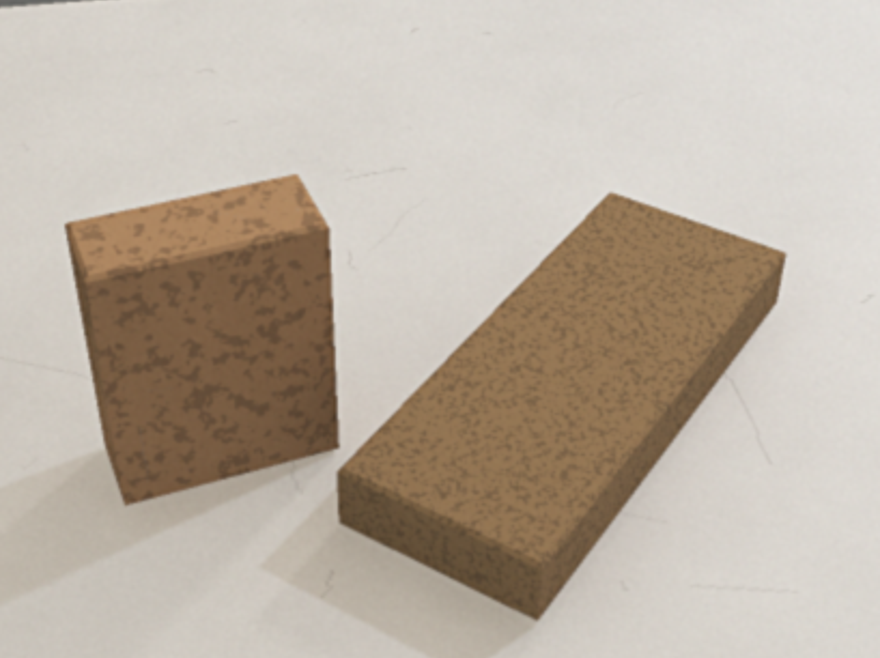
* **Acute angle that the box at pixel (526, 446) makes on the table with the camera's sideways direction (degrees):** 58
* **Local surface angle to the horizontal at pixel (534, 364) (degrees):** 0
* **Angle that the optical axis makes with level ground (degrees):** 40
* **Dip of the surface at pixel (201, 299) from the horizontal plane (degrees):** 90
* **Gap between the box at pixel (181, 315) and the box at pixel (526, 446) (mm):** 11
